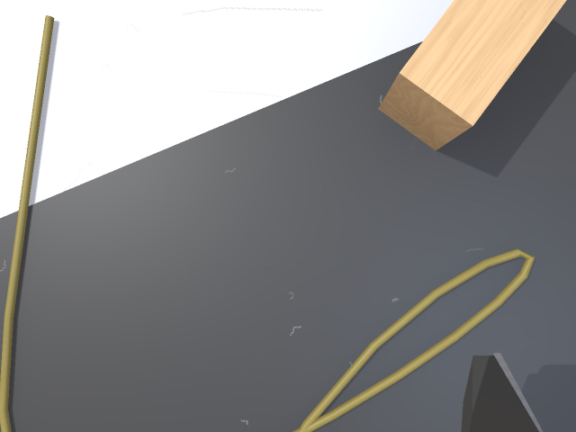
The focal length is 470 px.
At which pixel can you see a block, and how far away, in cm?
(464, 65), 15.5 cm

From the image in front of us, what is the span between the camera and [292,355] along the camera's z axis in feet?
0.64

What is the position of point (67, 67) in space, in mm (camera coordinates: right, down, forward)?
(-96, -65, 203)

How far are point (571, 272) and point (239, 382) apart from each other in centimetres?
14.5

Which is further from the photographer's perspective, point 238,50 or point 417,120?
point 238,50

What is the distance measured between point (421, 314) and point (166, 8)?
17.1 centimetres

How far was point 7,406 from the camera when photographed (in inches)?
7.63

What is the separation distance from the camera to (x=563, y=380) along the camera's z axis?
0.19m

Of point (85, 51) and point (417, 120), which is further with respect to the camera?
point (85, 51)

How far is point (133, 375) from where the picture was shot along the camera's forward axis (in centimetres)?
19.5

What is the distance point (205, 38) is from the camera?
202mm

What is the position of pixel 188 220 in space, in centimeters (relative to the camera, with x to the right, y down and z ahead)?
(-4.2, 0.2, 19.8)

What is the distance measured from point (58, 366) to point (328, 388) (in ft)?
0.37

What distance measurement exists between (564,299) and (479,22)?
0.12 m

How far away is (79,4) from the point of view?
0.20 meters

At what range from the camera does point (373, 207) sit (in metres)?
0.20

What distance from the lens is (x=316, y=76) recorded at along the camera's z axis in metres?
0.20
